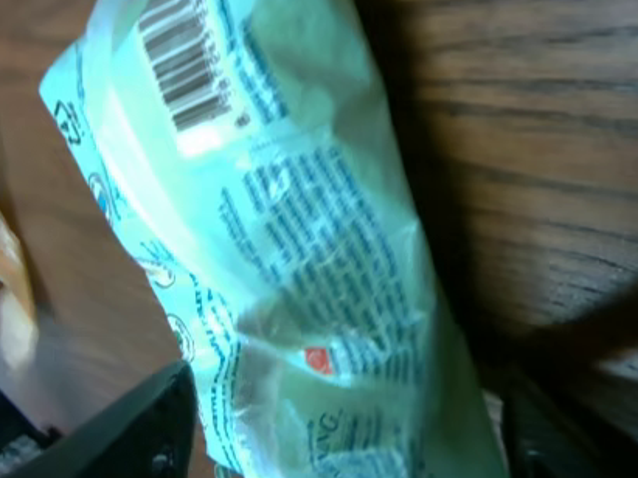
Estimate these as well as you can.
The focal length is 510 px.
Prompt: How much do I need to move up or down, in my own frame, to center the gripper on the teal packet at pixel <214, 95>? Use inches.
Response: up 2.2 in

Prompt: How far is the teal packet at pixel <214, 95> displaced sideways from the gripper fingers? Use inches.
Response: left 0.7 in

